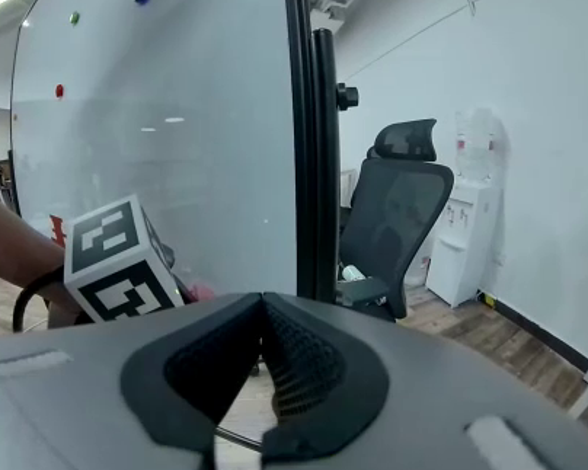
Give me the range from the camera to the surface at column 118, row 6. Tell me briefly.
The z-distance from the camera to the surface at column 118, row 6 is 15.6 cm.
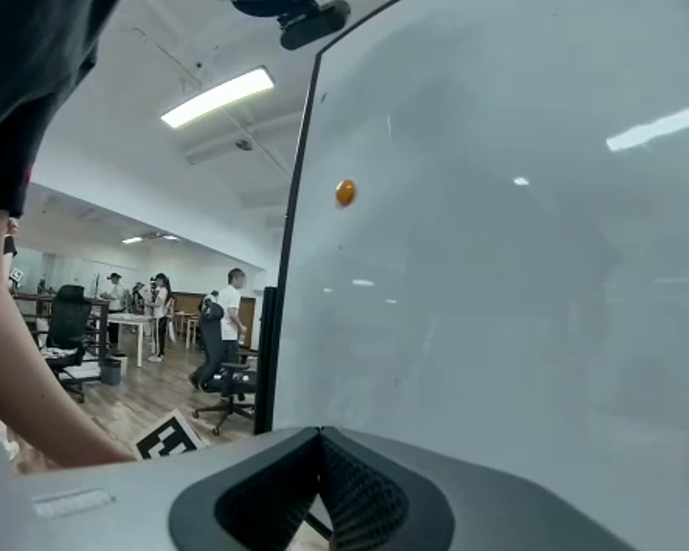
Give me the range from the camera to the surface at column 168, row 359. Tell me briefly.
The z-distance from the camera to the surface at column 168, row 359 is 335.9 cm.
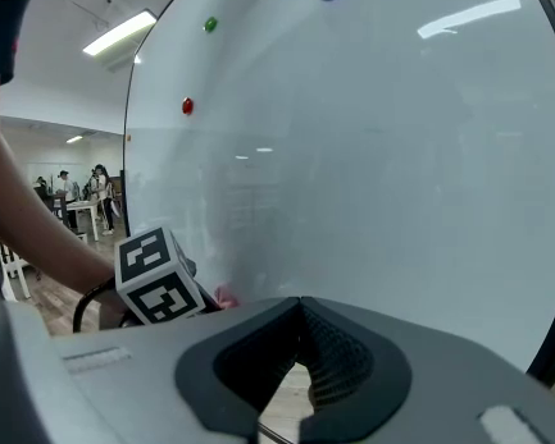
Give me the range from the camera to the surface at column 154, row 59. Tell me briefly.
The z-distance from the camera to the surface at column 154, row 59 is 44.5 cm.
